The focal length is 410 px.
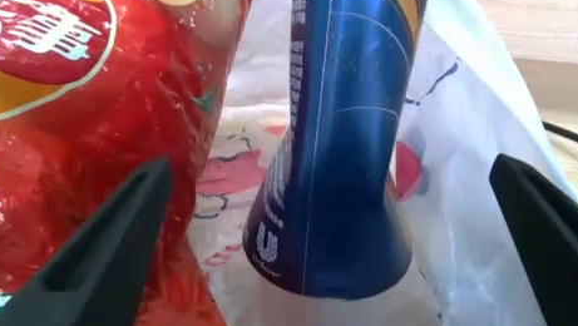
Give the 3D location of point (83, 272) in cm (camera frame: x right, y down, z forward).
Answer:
(-3.9, 2.1, 7.7)

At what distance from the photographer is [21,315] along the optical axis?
0.066 m

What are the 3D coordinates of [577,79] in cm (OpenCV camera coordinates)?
(27.6, -8.0, 38.3)

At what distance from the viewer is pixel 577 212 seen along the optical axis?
0.089 meters

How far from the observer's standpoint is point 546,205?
9.3 cm

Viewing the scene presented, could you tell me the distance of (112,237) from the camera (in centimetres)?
8.4

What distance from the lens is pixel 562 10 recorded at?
40.3 cm

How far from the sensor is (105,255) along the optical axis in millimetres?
80

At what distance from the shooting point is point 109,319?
0.078 meters

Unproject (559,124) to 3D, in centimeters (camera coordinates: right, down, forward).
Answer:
(21.1, -3.0, 31.1)

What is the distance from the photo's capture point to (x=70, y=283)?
0.247 feet

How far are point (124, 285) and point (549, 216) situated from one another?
3.72 inches

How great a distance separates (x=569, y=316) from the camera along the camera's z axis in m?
0.080

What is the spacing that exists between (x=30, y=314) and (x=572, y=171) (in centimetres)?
29.2
